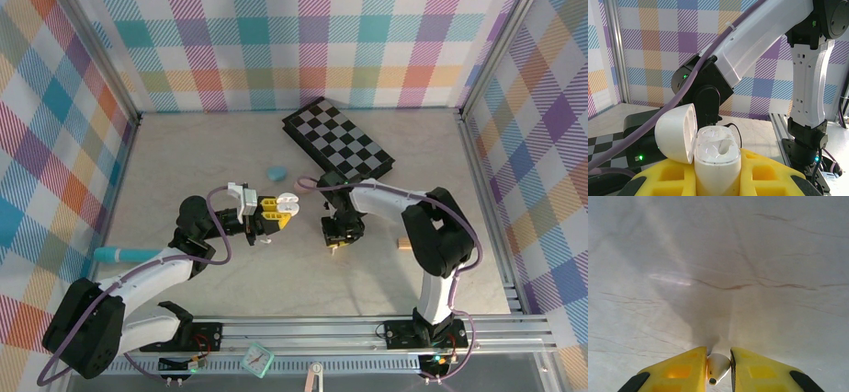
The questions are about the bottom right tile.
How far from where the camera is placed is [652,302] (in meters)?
0.087

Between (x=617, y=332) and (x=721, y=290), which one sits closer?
(x=721, y=290)

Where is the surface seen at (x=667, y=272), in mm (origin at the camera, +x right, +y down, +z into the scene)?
(-23, -10, 76)

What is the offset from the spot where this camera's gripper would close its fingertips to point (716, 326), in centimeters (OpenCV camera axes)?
(-0.2, -1.7, -0.4)

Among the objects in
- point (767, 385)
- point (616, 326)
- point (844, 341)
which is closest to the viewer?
point (767, 385)

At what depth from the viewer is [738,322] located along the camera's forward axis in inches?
3.32

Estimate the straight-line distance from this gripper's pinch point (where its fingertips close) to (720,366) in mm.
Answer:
7

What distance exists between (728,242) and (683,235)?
0.062ft

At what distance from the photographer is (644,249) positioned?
7.1 cm

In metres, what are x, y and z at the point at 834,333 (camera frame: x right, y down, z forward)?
(0.058, 0.019, 0.078)

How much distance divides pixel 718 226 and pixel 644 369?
0.215 ft

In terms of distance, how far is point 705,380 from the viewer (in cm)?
8.9

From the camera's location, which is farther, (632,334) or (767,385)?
(632,334)

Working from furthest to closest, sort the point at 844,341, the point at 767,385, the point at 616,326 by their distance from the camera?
the point at 616,326
the point at 844,341
the point at 767,385

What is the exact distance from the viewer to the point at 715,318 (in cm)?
8.5

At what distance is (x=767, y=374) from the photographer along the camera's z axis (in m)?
0.070

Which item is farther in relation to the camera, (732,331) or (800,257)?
(732,331)

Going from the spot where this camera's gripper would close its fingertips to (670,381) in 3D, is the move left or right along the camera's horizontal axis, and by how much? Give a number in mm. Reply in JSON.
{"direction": "left", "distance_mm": 18}

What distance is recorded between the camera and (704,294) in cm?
7.9

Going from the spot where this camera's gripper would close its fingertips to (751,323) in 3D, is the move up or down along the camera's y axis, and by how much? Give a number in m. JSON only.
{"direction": "up", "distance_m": 0.020}

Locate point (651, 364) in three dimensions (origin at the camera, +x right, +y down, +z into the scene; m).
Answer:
(-0.049, 0.052, 0.118)

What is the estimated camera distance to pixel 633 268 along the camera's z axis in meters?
0.077

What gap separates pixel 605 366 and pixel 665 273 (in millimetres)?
111

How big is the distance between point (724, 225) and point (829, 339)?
0.076 metres

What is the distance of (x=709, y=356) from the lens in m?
0.094

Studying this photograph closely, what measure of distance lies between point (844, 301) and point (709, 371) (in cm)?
7.3
